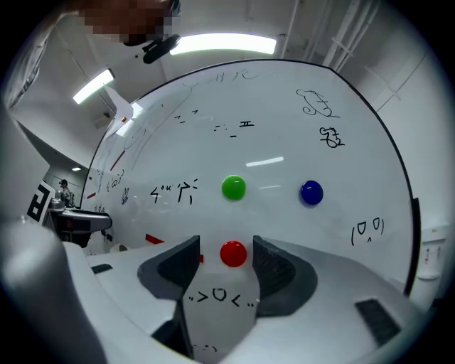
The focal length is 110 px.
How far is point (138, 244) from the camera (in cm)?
13.7
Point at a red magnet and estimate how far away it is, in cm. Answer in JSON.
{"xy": [233, 252], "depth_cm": 11.0}
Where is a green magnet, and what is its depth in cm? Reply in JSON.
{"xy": [233, 188], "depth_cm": 12.8}
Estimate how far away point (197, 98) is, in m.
0.223
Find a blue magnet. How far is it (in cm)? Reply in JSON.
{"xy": [312, 192], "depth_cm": 10.6}
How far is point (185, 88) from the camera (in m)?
0.265
